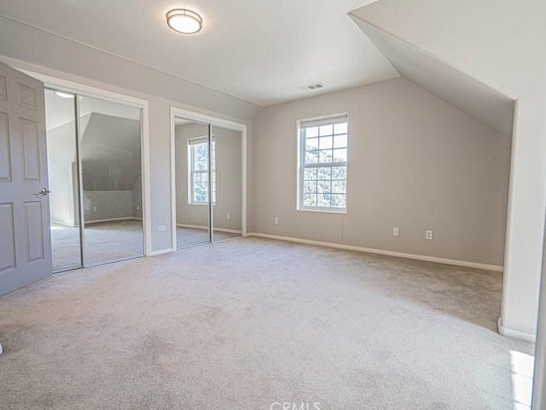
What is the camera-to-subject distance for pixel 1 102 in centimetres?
249

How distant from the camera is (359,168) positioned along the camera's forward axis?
4.49 metres

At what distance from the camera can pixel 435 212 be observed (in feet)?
12.9

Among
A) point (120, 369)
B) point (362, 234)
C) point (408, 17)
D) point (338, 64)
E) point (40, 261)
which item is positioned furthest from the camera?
point (362, 234)

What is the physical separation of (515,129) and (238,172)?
4.39m

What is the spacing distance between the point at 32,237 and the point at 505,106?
4.39 meters

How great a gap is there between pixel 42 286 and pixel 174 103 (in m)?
2.88

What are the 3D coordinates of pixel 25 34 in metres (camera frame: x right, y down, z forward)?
(-2.28, -1.57, 2.56)

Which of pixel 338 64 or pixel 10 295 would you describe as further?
pixel 338 64

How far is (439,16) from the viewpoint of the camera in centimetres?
222

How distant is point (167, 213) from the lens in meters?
4.26

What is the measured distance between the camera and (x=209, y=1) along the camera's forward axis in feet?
7.58

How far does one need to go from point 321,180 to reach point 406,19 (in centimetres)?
286

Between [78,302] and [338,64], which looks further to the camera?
[338,64]

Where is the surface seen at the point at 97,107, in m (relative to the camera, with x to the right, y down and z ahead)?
(-2.47, -1.37, 3.98)

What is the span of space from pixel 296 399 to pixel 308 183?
13.2ft

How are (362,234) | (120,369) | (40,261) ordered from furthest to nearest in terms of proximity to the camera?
(362,234), (40,261), (120,369)

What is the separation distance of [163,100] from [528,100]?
3988mm

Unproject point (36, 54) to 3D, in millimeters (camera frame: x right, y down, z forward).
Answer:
(-2354, -1497, 2775)

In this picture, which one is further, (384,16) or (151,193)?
(151,193)

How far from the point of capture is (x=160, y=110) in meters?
4.11

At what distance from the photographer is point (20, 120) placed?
2686 mm

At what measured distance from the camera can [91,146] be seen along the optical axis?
16.1 feet
